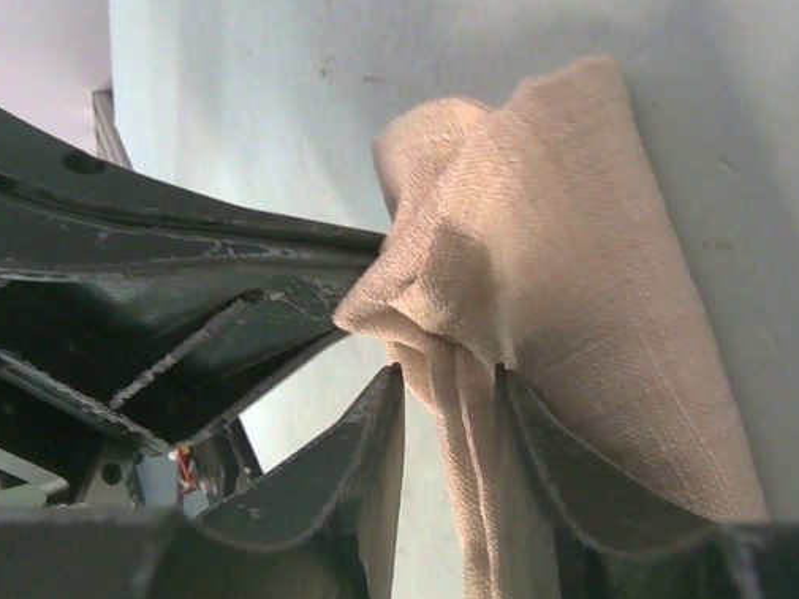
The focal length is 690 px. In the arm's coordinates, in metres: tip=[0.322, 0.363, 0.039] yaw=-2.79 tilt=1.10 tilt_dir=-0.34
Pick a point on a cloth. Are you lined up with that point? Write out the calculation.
Cloth: pixel (530, 275)
Going straight down, the gripper lands at: (447, 377)
Gap right in the picture ≈ 0.023 m
Gap up in the picture ≈ 0.028 m
Picture right, in the arm's axes = (cos(yaw), sin(yaw)) = (cos(-2.79), sin(-2.79)) = (-0.939, -0.344)
Picture up, in the arm's axes = (-sin(yaw), cos(yaw)) = (0.344, -0.939)
Move = gap right × picture right + gap up × picture up = 0.023 × (-0.939, -0.344) + 0.028 × (0.344, -0.939) = (-0.012, -0.034) m
Goal = tip + move = (0.322, 0.363) + (-0.012, -0.034) = (0.310, 0.329) m
Length of the move = √((-0.012)² + (-0.034)²) = 0.036 m
Lined up (within 0.02 m)? 0.036 ≥ 0.02, so no
